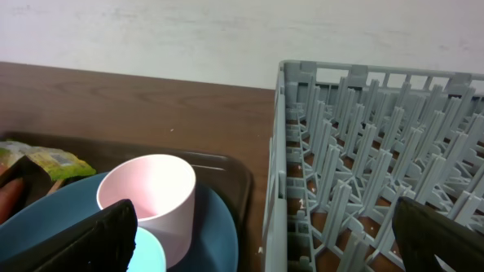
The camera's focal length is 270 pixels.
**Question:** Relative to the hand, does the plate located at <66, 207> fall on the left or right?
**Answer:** left

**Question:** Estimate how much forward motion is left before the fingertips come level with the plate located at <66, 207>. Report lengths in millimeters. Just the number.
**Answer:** 121

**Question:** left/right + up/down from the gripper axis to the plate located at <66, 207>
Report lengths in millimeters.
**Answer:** left: 184, down: 105

